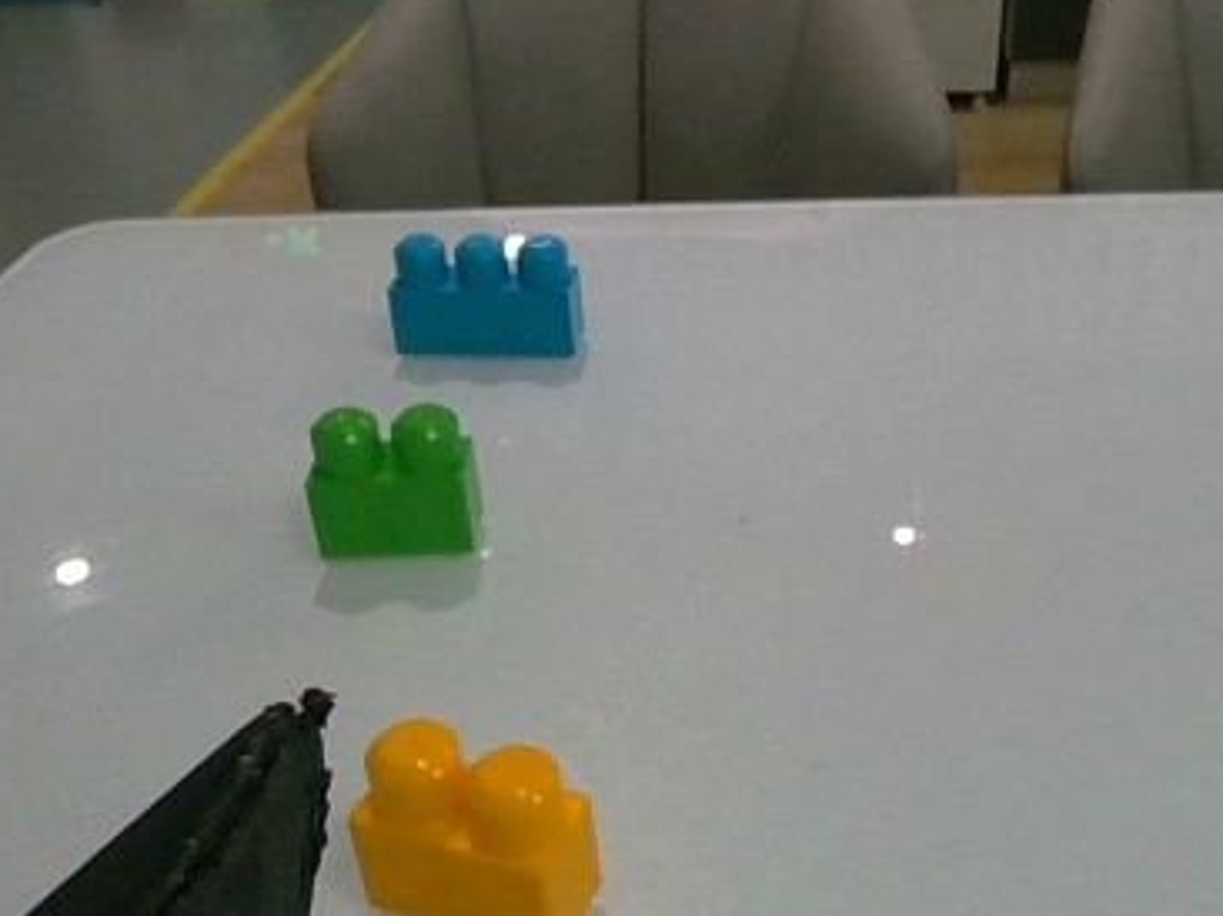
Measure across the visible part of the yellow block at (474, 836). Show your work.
Physical span: about 7.2 cm
Edge pixels: (359, 803), (600, 872)
Span in the image = sqrt((600 - 359)^2 + (872 - 803)^2) = 251 px
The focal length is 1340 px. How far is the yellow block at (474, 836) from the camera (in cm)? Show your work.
Distance from the camera = focal length * physical span / span in the image = 1340 * 7.2 / 251 = 38.4 cm
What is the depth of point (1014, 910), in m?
0.389
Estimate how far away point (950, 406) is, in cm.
65.0
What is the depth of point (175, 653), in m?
0.502
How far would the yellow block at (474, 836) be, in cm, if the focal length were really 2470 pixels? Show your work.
Distance from the camera = focal length * physical span / span in the image = 2470 * 7.2 / 251 = 70.9 cm
